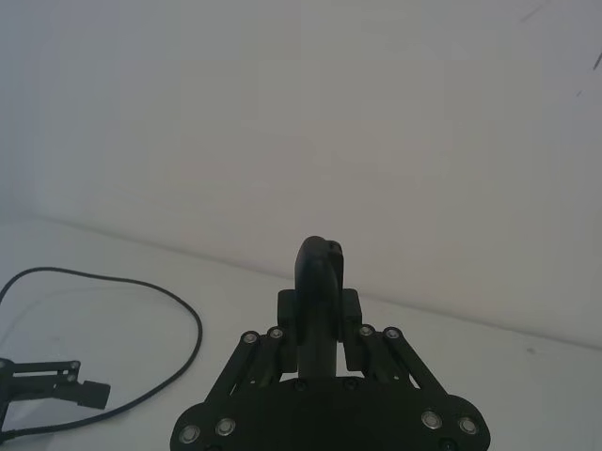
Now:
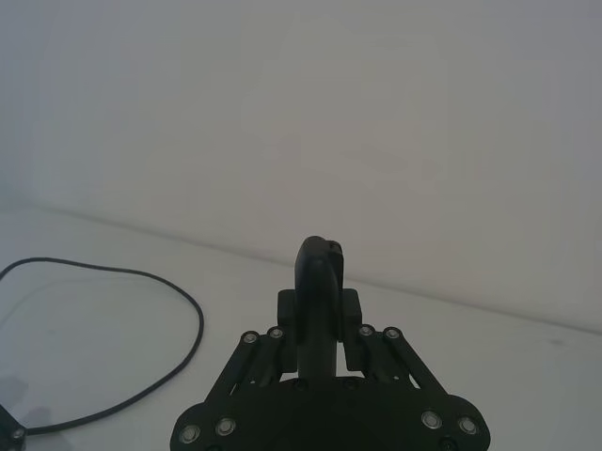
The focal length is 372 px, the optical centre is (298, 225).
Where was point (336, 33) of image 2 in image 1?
[331, 59]
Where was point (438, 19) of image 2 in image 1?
[427, 48]
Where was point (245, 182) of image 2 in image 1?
[244, 197]
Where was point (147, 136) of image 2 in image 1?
[151, 152]
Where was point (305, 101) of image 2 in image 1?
[302, 121]
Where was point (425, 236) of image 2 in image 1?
[416, 251]
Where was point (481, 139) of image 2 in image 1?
[468, 159]
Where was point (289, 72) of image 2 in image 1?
[287, 94]
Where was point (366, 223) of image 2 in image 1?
[360, 237]
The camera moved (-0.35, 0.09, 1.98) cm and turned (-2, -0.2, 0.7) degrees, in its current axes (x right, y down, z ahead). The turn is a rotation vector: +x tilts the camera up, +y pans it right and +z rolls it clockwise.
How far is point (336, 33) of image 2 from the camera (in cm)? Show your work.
In image 1: (331, 59)
Lens distortion: small
Corrected for the turn = (331, 59) rotated by (2, 0.2, -0.7) degrees = (331, 43)
Disparity in y = 43 - 33 = 10 px
Pixels from centre = 43 - 225 = -182 px
Depth = (focal length × move down - pixels from centre × move ahead) / disparity = (372 × 0.09 - (-182) × 1.98) / 10 = (33.48 - (-360.36)) / 10 = 393.84 / 10 = 39.4 cm
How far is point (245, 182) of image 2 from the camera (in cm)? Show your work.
In image 1: (244, 197)
Lens distortion: small
Corrected for the turn = (244, 197) rotated by (2, 0.2, -0.7) degrees = (245, 185)
Disparity in y = 185 - 182 = 3 px, too small to triangulate
Depth ≈ 50.7 cm
